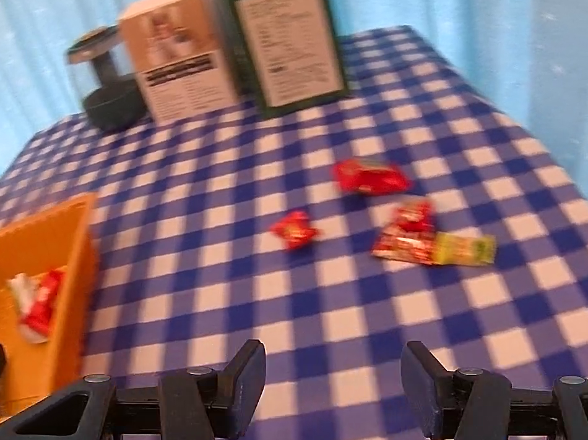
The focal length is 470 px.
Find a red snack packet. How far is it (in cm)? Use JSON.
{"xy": [366, 177], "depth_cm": 43.2}
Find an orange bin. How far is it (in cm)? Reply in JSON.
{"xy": [54, 238], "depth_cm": 45.1}
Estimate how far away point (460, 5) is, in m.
0.787
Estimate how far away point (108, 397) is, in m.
0.078
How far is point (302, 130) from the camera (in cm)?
55.0
